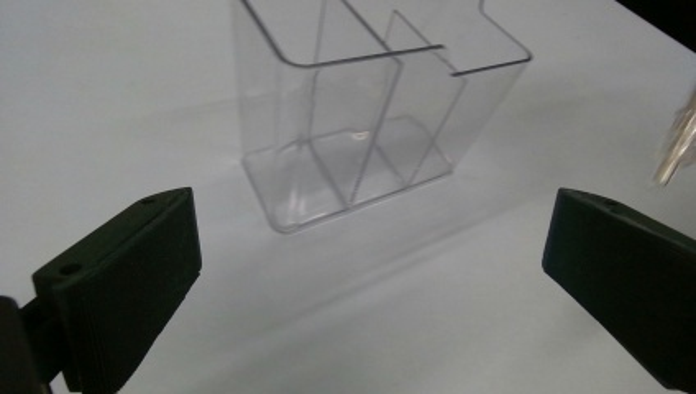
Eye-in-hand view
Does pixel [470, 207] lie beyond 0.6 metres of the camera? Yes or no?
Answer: No.
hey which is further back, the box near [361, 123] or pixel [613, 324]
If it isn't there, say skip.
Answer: The box near [361, 123].
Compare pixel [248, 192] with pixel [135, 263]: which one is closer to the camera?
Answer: Pixel [135, 263].
